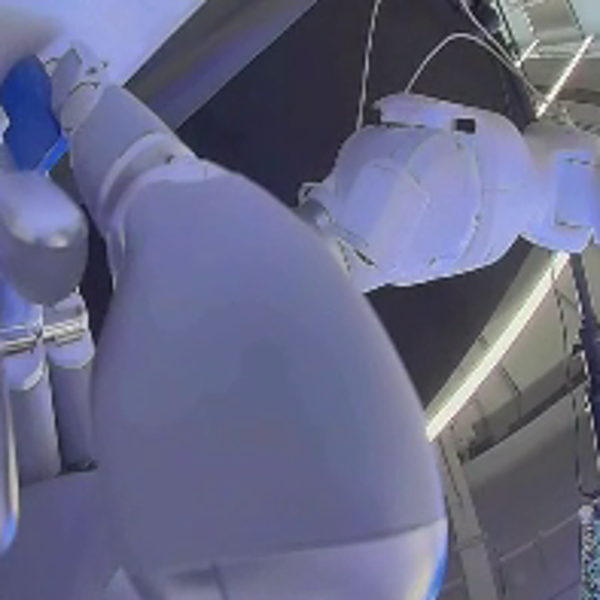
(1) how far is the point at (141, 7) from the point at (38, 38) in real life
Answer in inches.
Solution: About 2.2 in.
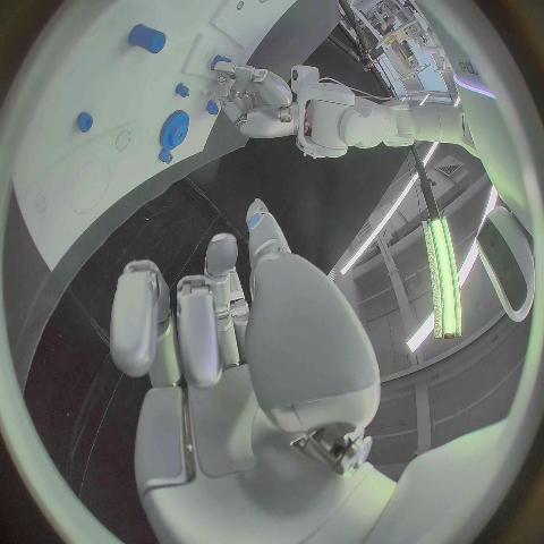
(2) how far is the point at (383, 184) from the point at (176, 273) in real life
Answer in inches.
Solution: About 68.4 in.
